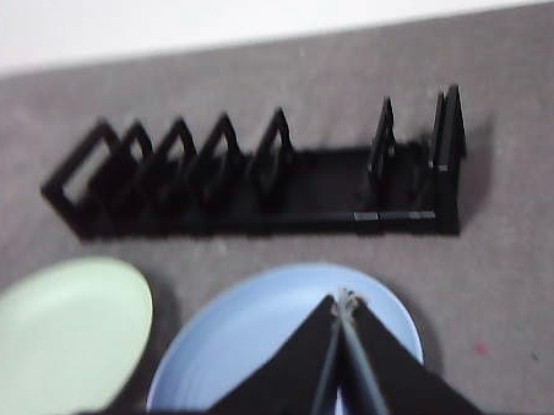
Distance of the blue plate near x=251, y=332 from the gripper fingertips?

That's about 34.5 centimeters.

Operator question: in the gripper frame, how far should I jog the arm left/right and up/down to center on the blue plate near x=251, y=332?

Shift 7.8 centimeters to the left and 19.5 centimeters down.

